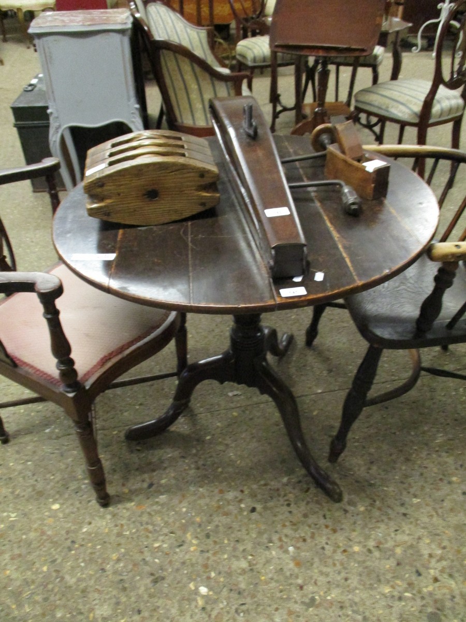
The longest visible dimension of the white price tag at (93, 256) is 0.09 metres.
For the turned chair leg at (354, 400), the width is 0.05 metres.
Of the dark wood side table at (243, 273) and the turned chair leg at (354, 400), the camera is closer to the dark wood side table.
